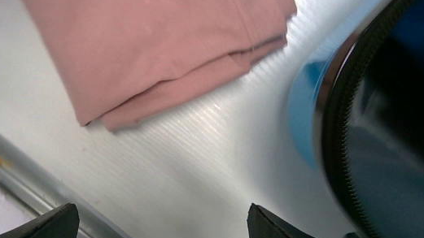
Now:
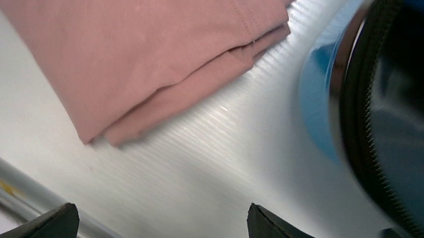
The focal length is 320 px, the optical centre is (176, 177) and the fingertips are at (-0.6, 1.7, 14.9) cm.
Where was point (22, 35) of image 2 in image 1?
[32, 12]
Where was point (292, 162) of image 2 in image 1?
[275, 164]
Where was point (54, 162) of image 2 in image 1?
[48, 140]
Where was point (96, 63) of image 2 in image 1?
[101, 49]
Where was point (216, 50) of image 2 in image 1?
[217, 52]
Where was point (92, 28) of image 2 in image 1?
[101, 15]
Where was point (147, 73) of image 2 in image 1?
[150, 65]
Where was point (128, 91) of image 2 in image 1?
[129, 80]
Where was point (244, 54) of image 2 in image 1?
[243, 59]
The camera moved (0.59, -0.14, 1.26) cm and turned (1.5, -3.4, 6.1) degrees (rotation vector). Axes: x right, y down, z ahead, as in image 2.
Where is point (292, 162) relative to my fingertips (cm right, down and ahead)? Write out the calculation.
In image 1: (275, 164)
Lens distortion: small
Without the rotation = (275, 164) rotated by (-1.5, 3.4, -6.1) degrees = (295, 161)
Parallax in x = 295 - 292 = 3 px, too small to triangulate
Estimated depth ≈ 23.2 cm
Right of the camera = (x - centre x) · depth / focal length = (292 - 176) · 23.2 / 320 = 8.4 cm
Down from the camera = (y - centre y) · depth / focal length = (162 - 177) · 23.2 / 320 = -1.1 cm
From the fingertips = (right, down, depth) - fingertips = (8.4, -1.1, 23.2) - (-0.6, 1.7, 14.9) = (9.0, -2.8, 8.3) cm
Between the fingers? no
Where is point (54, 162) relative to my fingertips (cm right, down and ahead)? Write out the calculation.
In image 1: (48, 140)
Lens distortion: small
Without the rotation = (48, 140) rotated by (-1.5, 3.4, -6.1) degrees = (67, 162)
Parallax in x = 67 - 54 = 13 px
Pixels from centre = 67 - 176 = -109 px
Depth = (focal length · move right - pixels from centre · move ahead) / parallax = (320 · 0.59 - (-109) · 1.26) / 13 = (188.8 - (-137.34)) / 13 = 326.14 / 13 = 25.1 cm
Right of the camera = (x - centre x) · depth / focal length = (54 - 176) · 25.1 / 320 = -9.6 cm
Down from the camera = (y - centre y) · depth / focal length = (162 - 177) · 25.1 / 320 = -1.2 cm
From the fingertips = (right, down, depth) - fingertips = (-9.6, -1.2, 25.1) - (-0.6, 1.7, 14.9) = (-9.0, -2.9, 10.2) cm
Between the fingers? no
